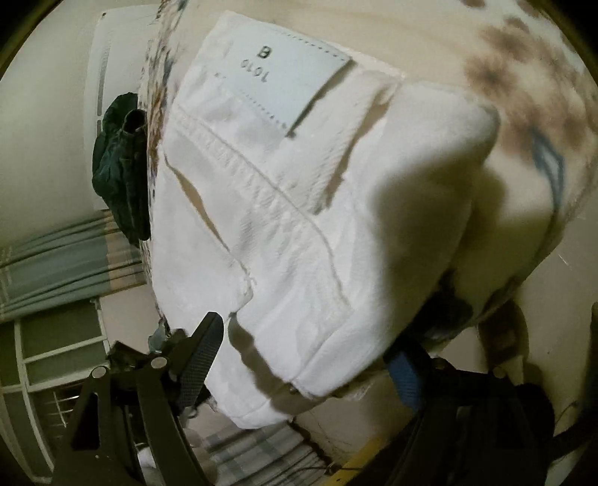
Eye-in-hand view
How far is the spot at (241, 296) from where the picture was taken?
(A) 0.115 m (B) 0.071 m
A
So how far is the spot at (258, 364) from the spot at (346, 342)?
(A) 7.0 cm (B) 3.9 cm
A
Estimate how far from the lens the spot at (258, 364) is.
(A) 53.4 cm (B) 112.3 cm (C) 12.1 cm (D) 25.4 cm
C
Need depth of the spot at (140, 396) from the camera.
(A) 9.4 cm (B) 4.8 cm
B
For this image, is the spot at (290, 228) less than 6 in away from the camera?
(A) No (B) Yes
B
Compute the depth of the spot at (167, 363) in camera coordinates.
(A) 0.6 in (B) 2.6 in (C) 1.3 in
B
